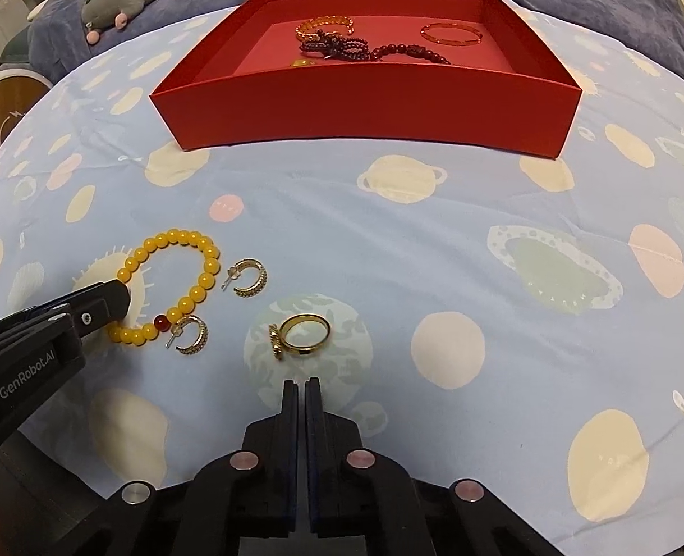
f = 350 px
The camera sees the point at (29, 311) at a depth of 4.2 inches.
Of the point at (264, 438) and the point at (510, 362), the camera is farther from the point at (510, 362).
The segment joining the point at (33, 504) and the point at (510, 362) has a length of 9.7 inches.
